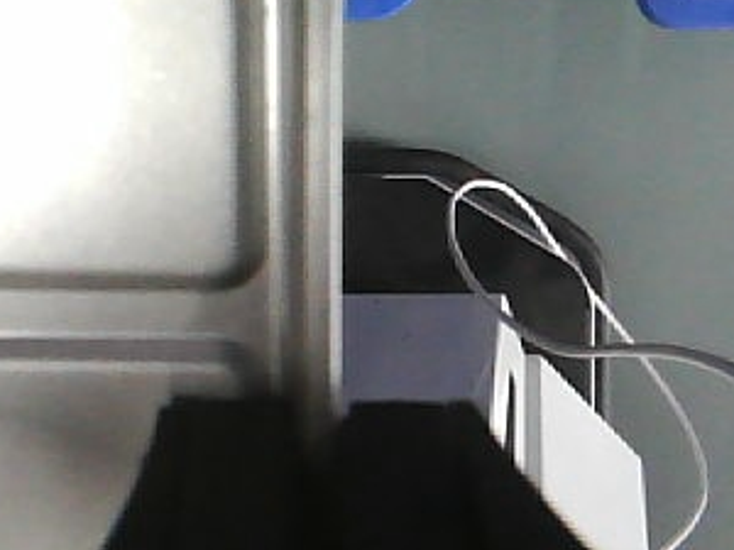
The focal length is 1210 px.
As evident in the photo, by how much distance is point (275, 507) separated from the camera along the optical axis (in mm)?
97

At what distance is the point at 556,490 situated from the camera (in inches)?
31.66

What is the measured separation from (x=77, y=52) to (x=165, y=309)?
2.6cm

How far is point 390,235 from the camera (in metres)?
0.940

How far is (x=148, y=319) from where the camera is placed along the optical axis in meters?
0.119

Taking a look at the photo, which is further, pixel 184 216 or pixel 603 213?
pixel 603 213

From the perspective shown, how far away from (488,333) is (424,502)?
743 mm

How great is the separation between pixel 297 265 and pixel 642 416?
3.168 ft

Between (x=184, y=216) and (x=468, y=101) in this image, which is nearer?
(x=184, y=216)

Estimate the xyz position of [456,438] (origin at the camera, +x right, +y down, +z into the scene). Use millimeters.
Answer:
(8, 14, 109)

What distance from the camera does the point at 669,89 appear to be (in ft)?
3.095

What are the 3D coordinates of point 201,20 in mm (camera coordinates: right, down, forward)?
(-15, -23, 108)

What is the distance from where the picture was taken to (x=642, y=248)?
972mm

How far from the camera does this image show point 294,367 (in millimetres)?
120

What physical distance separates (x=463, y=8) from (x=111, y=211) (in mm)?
856

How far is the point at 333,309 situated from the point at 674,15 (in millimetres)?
558

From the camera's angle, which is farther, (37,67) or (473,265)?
(473,265)

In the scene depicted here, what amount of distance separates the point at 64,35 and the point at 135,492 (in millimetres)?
42

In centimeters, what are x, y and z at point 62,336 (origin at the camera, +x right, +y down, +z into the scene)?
(-3.0, 0.6, 12.0)

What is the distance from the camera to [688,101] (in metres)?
0.945

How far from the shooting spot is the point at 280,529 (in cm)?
9.5
